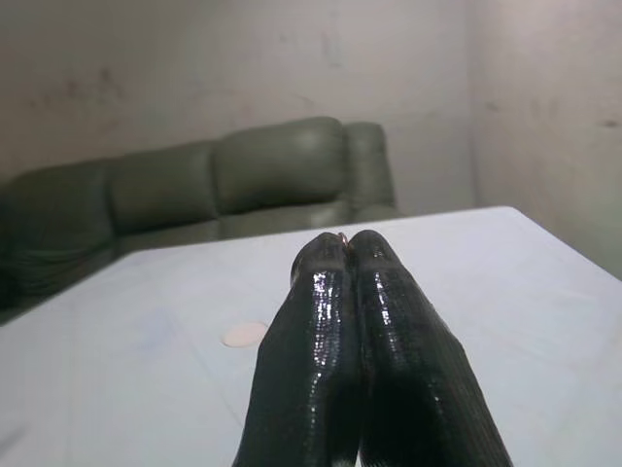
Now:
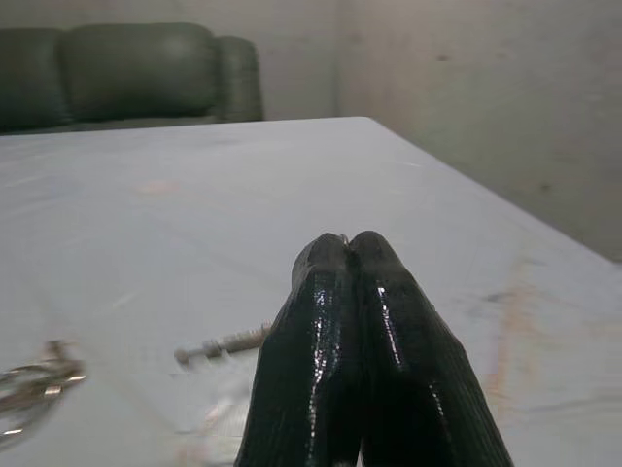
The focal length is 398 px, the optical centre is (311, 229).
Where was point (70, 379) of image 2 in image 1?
out of view
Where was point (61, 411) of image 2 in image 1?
out of view
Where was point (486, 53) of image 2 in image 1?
out of view
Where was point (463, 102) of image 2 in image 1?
out of view
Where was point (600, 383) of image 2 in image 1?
out of view
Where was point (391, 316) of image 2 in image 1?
on the gripper
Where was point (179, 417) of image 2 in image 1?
out of view
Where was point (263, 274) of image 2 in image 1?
out of view
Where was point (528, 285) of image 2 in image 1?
out of view
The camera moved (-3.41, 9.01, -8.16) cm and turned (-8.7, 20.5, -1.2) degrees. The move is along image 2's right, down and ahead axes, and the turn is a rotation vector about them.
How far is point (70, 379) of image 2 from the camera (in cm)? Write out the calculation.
In image 1: out of view, so can't triangulate
Depth ≈ 20.2 cm
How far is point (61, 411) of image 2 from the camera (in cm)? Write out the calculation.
In image 1: out of view, so can't triangulate
Depth ≈ 18.5 cm
